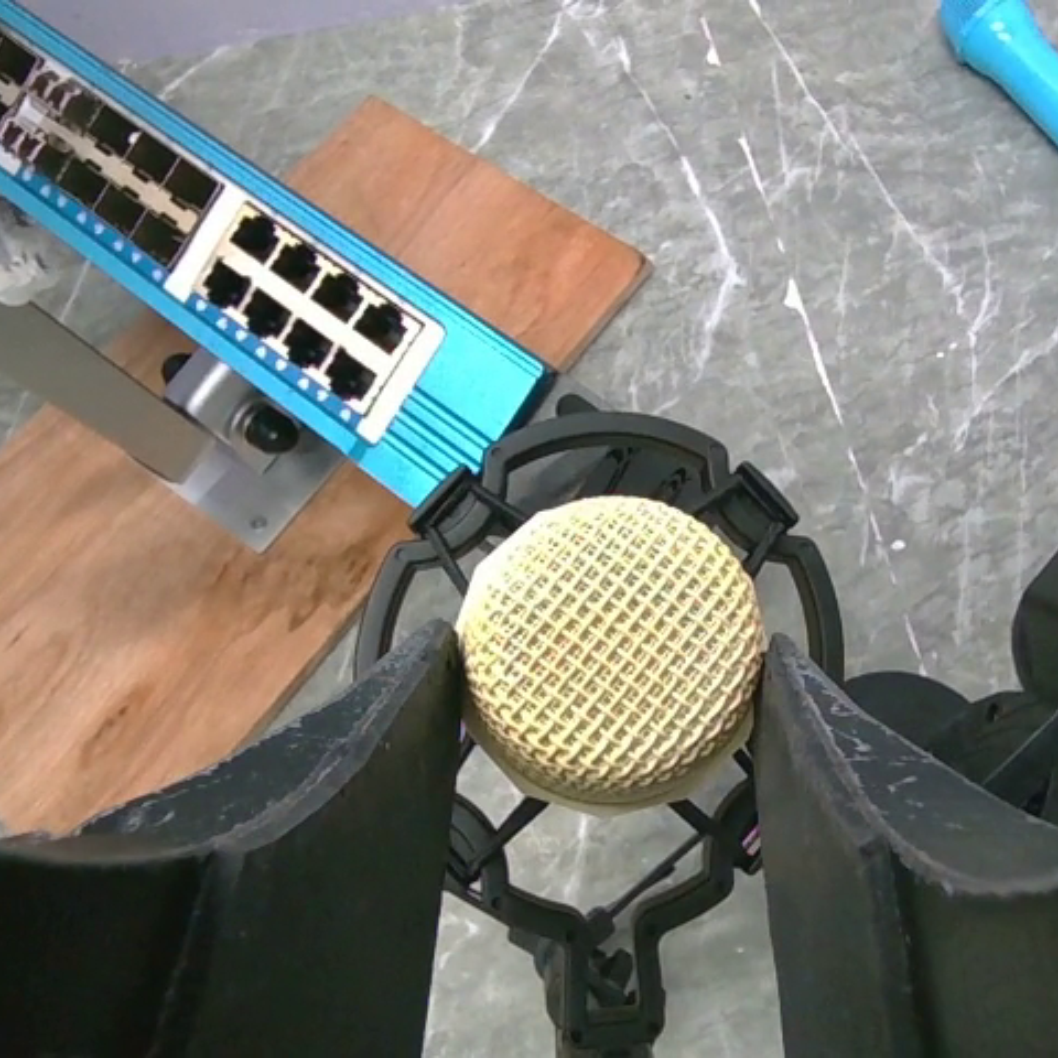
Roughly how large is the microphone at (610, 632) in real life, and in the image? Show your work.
True span ≈ 4.3 cm
Edges: (597, 496), (627, 810)
Span in the image = √((627 − 597)² + (810 − 496)²) = 315 px
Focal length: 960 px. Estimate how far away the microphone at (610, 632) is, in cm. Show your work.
Distance = focal length × true span / span in the image = 960 × 4.3 / 315 = 13.1 cm
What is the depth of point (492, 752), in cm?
12.9
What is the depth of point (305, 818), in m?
0.076
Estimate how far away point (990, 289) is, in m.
0.564
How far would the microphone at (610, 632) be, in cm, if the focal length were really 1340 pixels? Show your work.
Distance = focal length × true span / span in the image = 1340 × 4.3 / 315 = 18.3 cm
